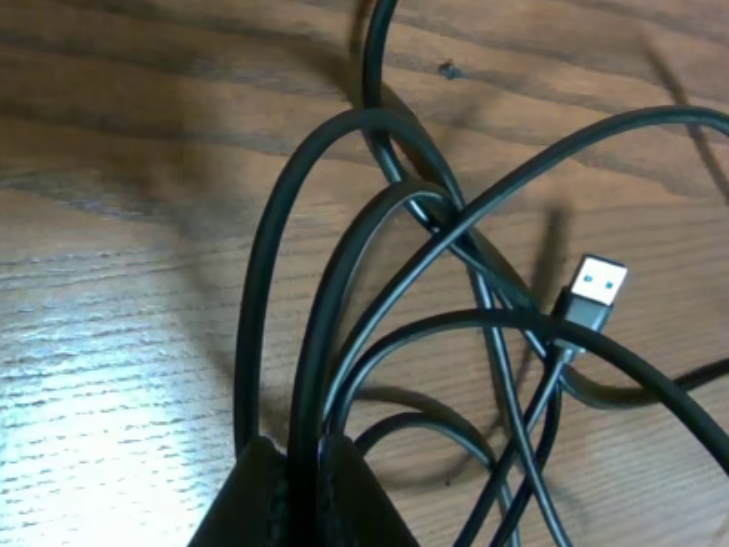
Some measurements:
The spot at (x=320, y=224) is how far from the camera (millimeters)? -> 152 mm
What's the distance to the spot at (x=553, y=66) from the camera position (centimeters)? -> 17.9 cm
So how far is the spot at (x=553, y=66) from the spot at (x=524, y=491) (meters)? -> 0.142 m
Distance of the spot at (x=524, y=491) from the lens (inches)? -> 8.5 in
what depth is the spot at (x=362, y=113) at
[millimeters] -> 142 mm
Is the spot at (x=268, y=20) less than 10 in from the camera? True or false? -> true
